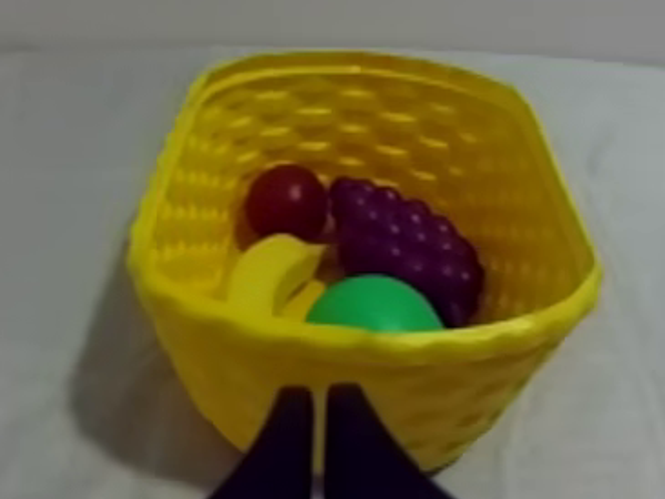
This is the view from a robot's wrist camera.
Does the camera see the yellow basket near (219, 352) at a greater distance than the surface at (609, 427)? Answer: No
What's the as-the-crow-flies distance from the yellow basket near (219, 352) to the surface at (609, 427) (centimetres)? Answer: 21.4
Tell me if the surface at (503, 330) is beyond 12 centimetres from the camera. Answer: Yes
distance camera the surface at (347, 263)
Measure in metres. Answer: 0.392
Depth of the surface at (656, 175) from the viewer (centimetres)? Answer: 52.0
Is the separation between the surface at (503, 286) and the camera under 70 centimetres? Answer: Yes
